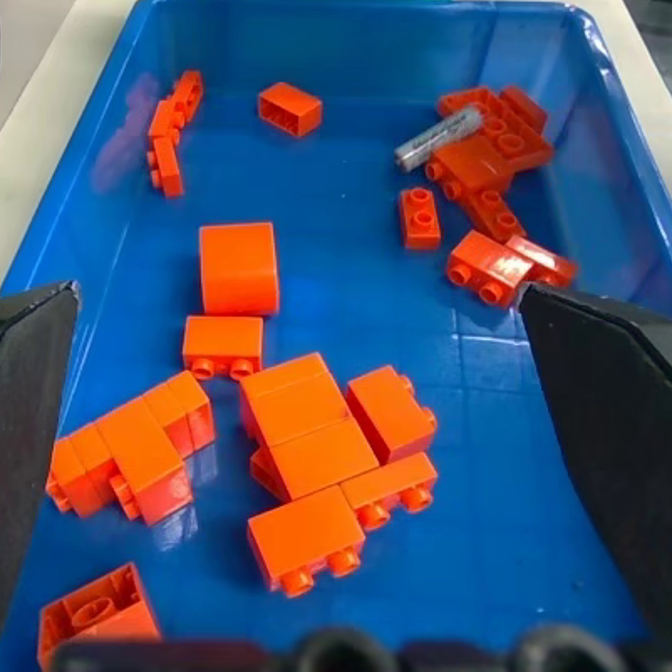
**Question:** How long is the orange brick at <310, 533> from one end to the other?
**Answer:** The longest visible dimension of the orange brick at <310, 533> is 31 mm.

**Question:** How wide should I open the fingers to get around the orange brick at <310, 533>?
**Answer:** Width-wise, the orange brick at <310, 533> comes in at 20 mm.

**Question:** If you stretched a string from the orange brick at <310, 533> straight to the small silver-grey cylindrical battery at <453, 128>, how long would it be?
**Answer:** The direct distance between the orange brick at <310, 533> and the small silver-grey cylindrical battery at <453, 128> works out to 213 mm.

